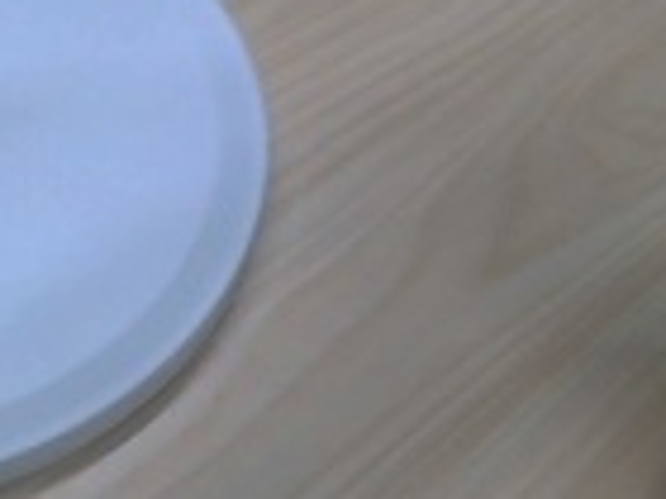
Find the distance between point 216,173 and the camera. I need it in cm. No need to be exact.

I'd say 27 centimeters.

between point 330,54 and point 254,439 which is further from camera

Point 330,54 is deeper.

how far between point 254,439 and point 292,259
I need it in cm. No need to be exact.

They're about 5 centimeters apart.

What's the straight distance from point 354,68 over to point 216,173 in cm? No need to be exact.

It's about 7 centimeters.

